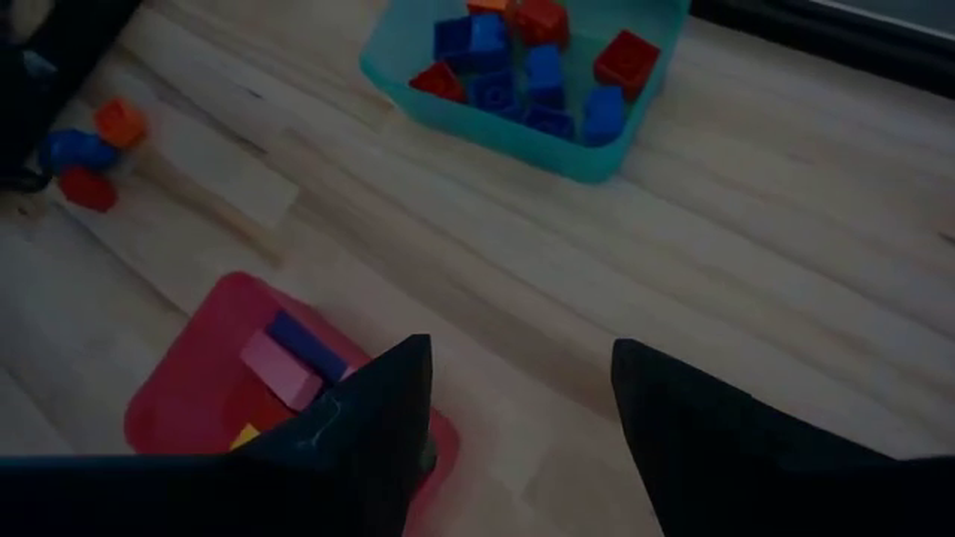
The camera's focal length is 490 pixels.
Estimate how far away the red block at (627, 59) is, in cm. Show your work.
Physical span ≈ 3.6 cm
Opposite edges: (612, 84), (641, 39)
Apparent span = √((641 - 612)² + (84 - 39)²) = 54 px
Depth = focal length × physical span / apparent span = 490 × 3.6 / 54 = 32.7 cm
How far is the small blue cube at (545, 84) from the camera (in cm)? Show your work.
Physical span ≈ 4.0 cm
Opposite edges: (541, 46), (548, 107)
Apparent span = √((548 - 541)² + (107 - 46)²) = 61 px
Depth = focal length × physical span / apparent span = 490 × 4.0 / 61 = 32.1 cm
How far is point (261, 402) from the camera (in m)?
0.339
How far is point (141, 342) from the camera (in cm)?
39.4
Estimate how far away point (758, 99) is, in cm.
31.6
